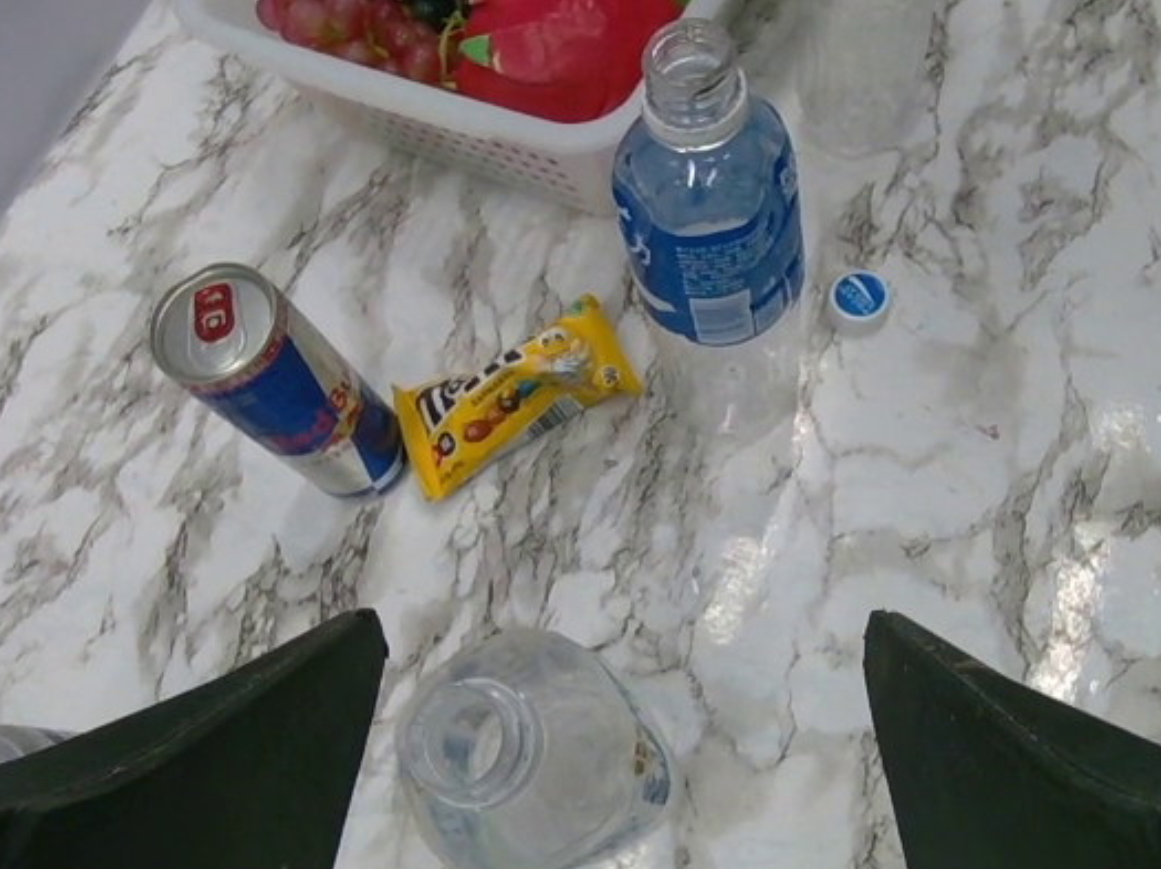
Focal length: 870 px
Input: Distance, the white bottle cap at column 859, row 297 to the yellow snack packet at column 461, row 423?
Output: My estimate is 20.3 centimetres.
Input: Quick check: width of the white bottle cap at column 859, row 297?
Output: Close to 3.0 centimetres.
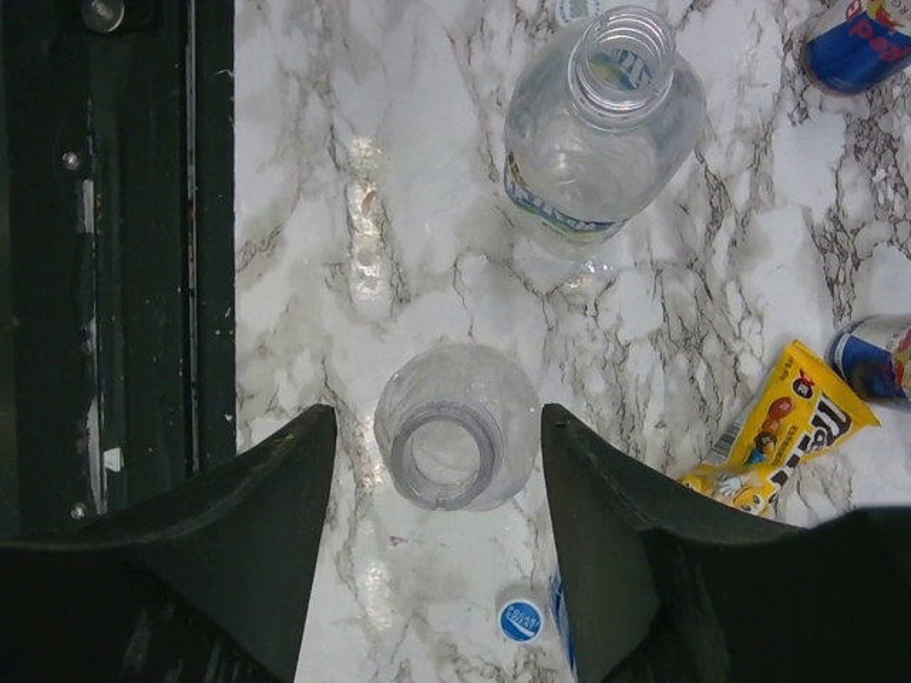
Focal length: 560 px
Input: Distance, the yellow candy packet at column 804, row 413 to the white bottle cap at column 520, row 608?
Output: My estimate is 20.0 centimetres.
